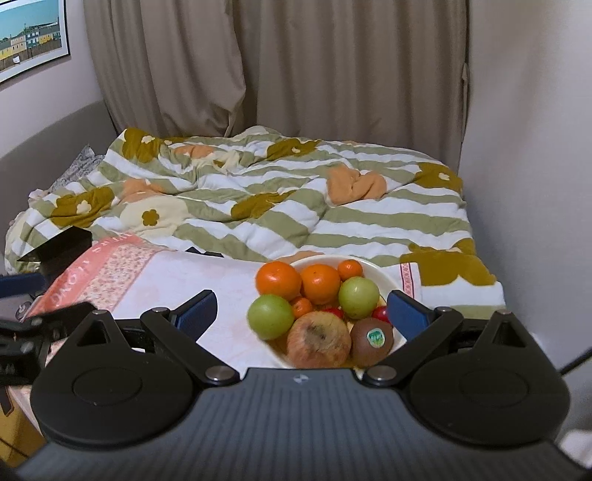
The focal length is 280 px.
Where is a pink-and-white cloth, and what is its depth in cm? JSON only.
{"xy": [192, 275], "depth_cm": 44.4}
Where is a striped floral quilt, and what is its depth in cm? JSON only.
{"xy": [281, 200], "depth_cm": 89.9}
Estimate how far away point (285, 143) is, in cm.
127.0
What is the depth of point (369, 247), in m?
0.678
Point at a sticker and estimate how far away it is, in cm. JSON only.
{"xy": [372, 338], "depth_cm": 29.2}
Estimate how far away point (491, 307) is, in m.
0.446
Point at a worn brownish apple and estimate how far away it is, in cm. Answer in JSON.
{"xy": [318, 340], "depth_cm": 27.7}
